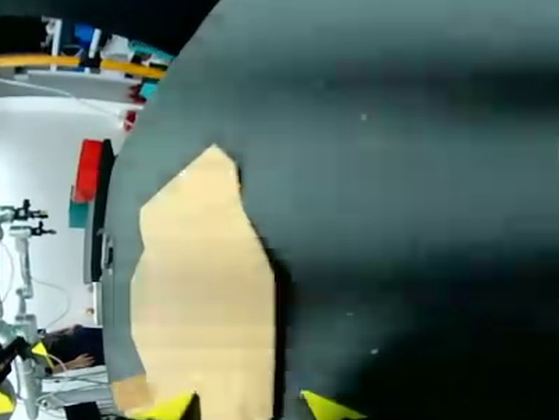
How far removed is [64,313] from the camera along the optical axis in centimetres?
224.4

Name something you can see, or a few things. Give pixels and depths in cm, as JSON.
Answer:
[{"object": "box", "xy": [197, 272], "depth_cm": 17.9}]

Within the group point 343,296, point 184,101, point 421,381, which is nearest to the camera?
point 421,381

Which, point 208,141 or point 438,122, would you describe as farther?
point 208,141

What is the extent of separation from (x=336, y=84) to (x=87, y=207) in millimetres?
2158

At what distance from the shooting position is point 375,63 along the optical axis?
0.325 feet

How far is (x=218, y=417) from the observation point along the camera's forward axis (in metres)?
0.139

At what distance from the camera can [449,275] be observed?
0.069 metres

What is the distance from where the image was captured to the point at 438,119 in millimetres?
79

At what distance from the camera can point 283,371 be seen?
111 millimetres

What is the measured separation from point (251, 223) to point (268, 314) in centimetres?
4.7

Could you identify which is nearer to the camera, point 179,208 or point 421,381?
point 421,381

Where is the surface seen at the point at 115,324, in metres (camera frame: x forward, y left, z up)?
(0.464, 0.316, -0.207)

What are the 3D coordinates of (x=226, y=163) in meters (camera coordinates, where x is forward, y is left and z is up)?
(0.163, 0.029, 0.027)

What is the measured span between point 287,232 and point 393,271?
0.171 ft

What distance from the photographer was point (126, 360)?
37.4 centimetres

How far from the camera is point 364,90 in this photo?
102 mm
